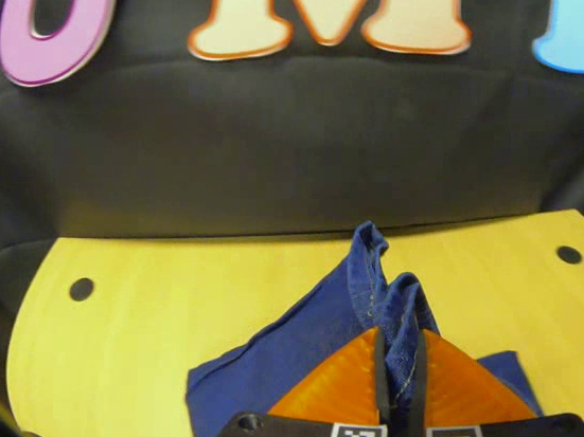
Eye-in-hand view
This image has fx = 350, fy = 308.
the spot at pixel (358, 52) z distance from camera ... 35 cm.
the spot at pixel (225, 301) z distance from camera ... 50 cm.
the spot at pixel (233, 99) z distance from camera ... 38 cm.
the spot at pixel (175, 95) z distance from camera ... 38 cm.
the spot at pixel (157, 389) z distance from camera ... 37 cm.
